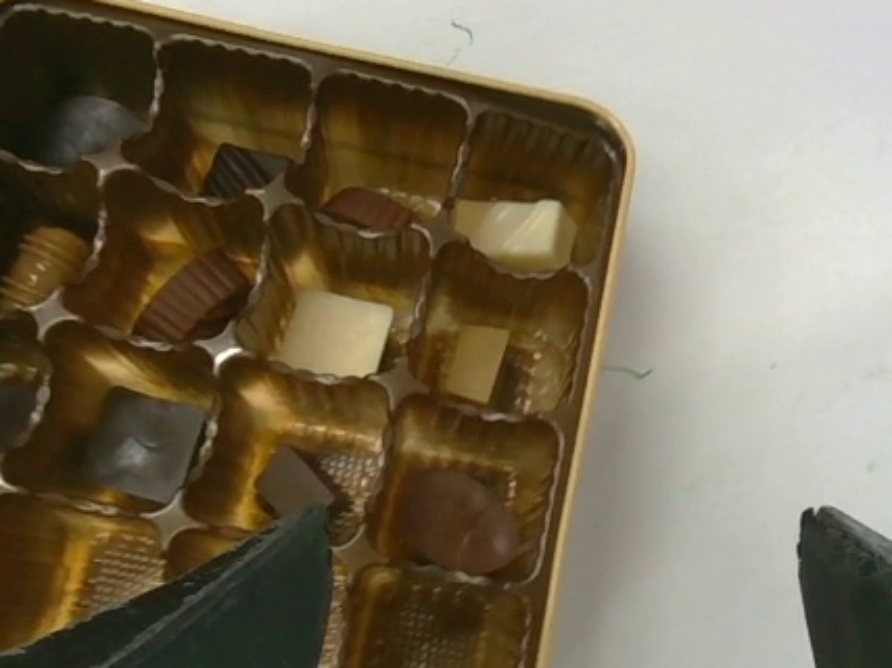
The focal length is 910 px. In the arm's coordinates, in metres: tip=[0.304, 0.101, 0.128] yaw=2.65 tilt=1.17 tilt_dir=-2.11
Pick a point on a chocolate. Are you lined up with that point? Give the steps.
Chocolate: pixel (456, 522)
Going straight down, the gripper lands at: (530, 573)
Gap right in the picture ≈ -0.018 m
Gap up in the picture ≈ 0.017 m
Picture right, in the arm's axes = (cos(yaw), sin(yaw)) = (cos(2.65), sin(2.65)) = (-0.882, 0.472)
Picture up, in the arm's axes = (-sin(yaw), cos(yaw)) = (-0.472, -0.882)
Move = gap right × picture right + gap up × picture up = -0.018 × (-0.882, 0.472) + 0.017 × (-0.472, -0.882) = (0.008, -0.023) m
Target = tip + move = (0.304, 0.101) + (0.008, -0.023) = (0.312, 0.078) m
Distance to move = √(0.008² + (-0.023)²) = 0.024 m
Lined up (within 0.02 m)? 0.024 ≥ 0.02, so no
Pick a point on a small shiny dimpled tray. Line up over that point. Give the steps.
Small shiny dimpled tray: pixel (333, 303)
Going straight down, the gripper lands at: (530, 573)
Gap right in the picture ≈ -0.054 m
Gap up in the picture ≈ 0.076 m
Picture right, in the arm's axes = (cos(yaw), sin(yaw)) = (cos(2.65), sin(2.65)) = (-0.882, 0.472)
Picture up, in the arm's axes = (-sin(yaw), cos(yaw)) = (-0.472, -0.882)
Move = gap right × picture right + gap up × picture up = -0.054 × (-0.882, 0.472) + 0.076 × (-0.472, -0.882) = (0.012, -0.093) m
Target = tip + move = (0.304, 0.101) + (0.012, -0.093) = (0.316, 0.008) m
Distance to move = √(0.012² + (-0.093)²) = 0.094 m
Already lined up (within 0.02 m)? 0.094 ≥ 0.02, so no
